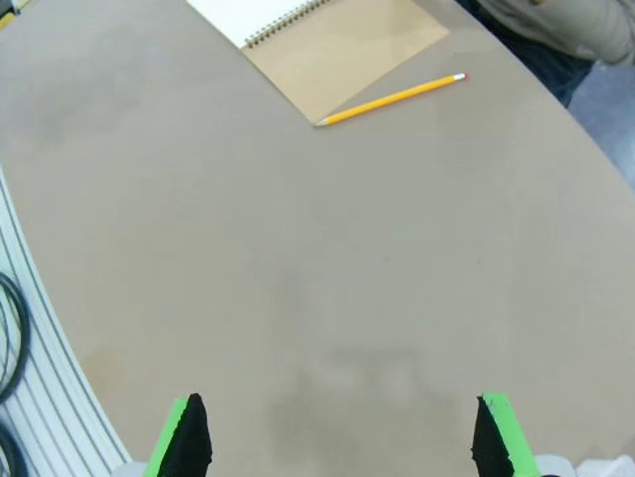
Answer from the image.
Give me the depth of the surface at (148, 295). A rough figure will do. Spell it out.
Forty-six centimetres.

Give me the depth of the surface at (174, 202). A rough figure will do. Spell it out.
Forty-eight centimetres.

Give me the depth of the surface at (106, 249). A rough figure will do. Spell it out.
Forty-eight centimetres.

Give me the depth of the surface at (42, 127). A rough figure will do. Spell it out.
Fifty-three centimetres.

